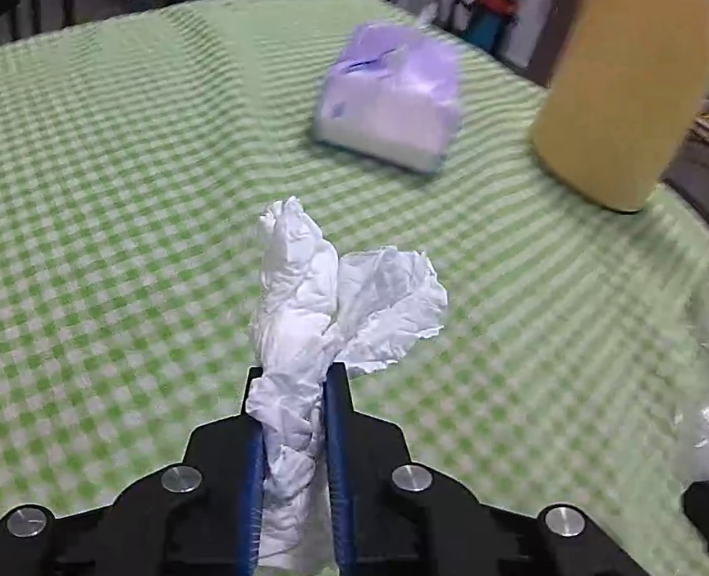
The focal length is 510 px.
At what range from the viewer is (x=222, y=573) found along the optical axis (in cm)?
6.4

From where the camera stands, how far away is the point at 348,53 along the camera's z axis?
0.390m

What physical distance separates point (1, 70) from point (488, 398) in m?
0.496

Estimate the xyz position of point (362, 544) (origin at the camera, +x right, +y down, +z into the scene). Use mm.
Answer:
(2, 38, 69)

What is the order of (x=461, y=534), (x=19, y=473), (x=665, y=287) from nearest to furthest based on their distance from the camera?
(x=461, y=534) < (x=19, y=473) < (x=665, y=287)

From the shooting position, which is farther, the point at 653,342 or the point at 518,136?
the point at 518,136

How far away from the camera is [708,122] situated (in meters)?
1.586

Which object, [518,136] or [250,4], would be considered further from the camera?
[250,4]

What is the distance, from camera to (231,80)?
413 millimetres

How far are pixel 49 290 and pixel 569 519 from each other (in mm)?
262

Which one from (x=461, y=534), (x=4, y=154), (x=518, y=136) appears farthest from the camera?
(x=518, y=136)

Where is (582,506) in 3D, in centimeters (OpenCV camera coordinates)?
(12.3, 11.5, 23.0)

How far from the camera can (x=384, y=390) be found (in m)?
0.252

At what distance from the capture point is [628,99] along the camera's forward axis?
1.178ft

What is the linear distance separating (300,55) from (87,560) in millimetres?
499

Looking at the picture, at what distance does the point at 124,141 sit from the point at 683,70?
450 millimetres

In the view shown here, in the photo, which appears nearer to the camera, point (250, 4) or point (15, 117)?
point (15, 117)

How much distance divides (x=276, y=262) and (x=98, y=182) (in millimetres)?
217

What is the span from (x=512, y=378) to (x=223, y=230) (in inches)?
7.51

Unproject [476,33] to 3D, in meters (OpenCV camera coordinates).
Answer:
(0.670, -1.308, 2.352)

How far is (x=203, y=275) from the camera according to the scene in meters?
0.270

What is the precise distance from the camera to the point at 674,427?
27.6cm

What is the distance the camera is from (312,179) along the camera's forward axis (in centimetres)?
34.6
